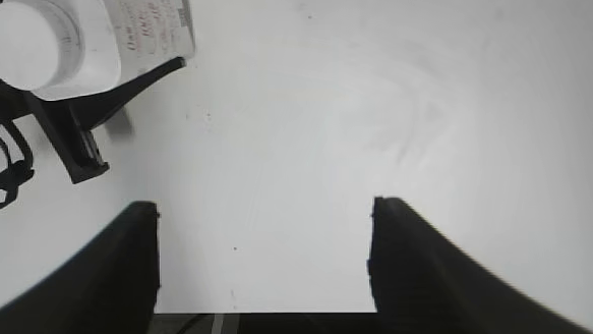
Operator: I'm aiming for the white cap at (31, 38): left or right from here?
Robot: left
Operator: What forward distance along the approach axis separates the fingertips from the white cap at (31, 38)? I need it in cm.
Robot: 11
